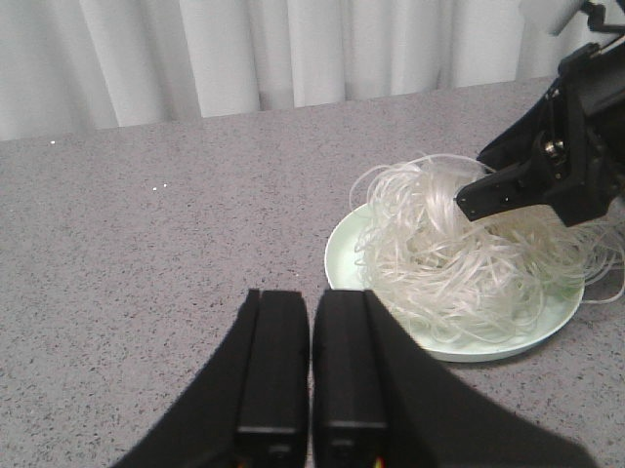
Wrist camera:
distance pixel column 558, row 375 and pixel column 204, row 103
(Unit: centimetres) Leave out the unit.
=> 54.4
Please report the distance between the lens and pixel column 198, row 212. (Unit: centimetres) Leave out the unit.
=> 47.9
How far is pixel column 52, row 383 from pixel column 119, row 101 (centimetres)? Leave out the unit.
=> 43.6
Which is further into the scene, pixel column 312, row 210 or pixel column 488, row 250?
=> pixel column 312, row 210
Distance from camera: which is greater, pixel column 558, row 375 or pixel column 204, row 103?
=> pixel column 204, row 103
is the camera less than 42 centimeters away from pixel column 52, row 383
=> Yes.
